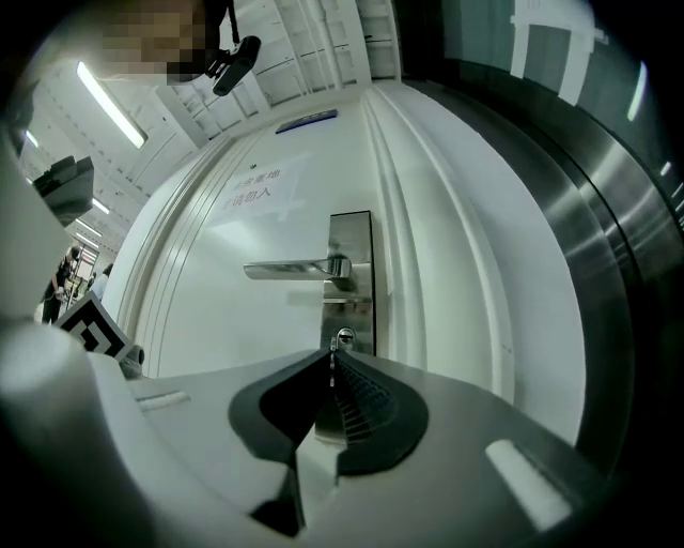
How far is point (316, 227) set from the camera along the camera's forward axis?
27.5 cm

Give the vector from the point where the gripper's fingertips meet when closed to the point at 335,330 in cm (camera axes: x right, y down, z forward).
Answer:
(0.0, 1.8, 8.1)

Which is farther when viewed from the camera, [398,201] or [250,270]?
[398,201]

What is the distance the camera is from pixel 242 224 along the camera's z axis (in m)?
0.337

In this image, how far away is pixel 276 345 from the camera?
210 mm

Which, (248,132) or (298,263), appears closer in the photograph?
(298,263)

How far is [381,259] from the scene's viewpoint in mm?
215

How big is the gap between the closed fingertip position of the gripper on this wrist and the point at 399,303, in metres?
0.095

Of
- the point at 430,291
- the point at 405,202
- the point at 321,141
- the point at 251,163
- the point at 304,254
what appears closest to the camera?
the point at 430,291

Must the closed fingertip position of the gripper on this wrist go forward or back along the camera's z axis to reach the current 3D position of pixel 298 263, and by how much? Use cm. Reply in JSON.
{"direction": "forward", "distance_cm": 6.2}

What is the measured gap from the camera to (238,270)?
0.282 meters

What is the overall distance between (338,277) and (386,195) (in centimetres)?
15.6

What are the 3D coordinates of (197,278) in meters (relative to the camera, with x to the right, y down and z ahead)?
(-0.338, 0.017, 0.307)

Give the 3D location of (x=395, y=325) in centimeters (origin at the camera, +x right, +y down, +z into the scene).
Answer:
(5.9, 5.8, 16.1)

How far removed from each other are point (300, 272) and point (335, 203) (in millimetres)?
175

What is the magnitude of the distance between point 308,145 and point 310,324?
521 millimetres

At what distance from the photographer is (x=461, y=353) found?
118 millimetres

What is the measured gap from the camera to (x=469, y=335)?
0.121 m

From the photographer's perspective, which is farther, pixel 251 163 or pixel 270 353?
pixel 251 163

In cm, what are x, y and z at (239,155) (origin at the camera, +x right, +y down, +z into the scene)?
(-45.7, -52.5, 56.8)

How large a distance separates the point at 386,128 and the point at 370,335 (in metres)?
0.450

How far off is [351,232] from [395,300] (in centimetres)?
12.6

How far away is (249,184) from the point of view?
410mm

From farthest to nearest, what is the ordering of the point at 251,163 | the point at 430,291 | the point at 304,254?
the point at 251,163
the point at 304,254
the point at 430,291

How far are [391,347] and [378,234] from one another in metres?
0.154

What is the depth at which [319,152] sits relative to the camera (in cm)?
38.7

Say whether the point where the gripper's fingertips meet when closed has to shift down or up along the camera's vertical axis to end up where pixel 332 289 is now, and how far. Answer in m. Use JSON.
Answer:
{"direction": "up", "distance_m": 0.030}
